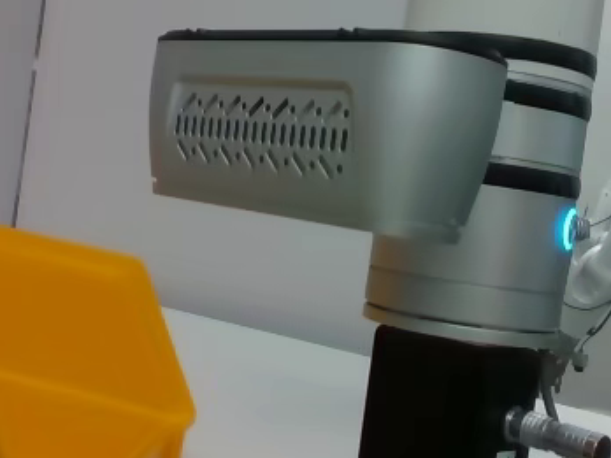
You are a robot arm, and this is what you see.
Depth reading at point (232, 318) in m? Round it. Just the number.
0.83
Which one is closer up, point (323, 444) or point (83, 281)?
point (83, 281)
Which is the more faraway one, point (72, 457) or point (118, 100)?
point (118, 100)
